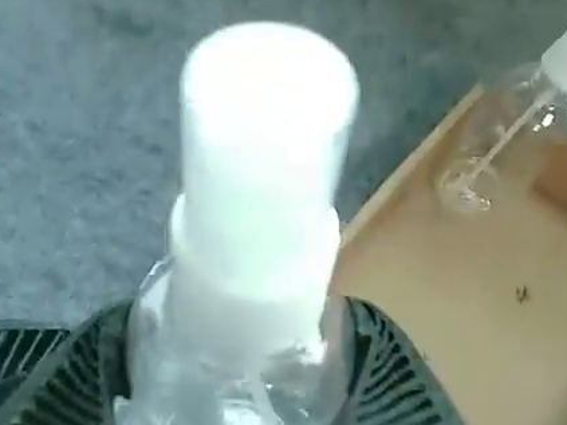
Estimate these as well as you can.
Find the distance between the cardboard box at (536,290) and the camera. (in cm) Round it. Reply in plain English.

Somewhere near 31 cm.

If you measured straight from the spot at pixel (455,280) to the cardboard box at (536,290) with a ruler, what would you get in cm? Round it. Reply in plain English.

That's roughly 4 cm.

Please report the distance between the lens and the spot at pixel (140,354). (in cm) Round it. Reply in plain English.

11 cm from the camera.

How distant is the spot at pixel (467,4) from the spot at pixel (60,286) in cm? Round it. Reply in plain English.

28 cm or so.

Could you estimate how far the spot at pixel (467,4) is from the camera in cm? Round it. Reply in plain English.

About 37 cm from the camera.

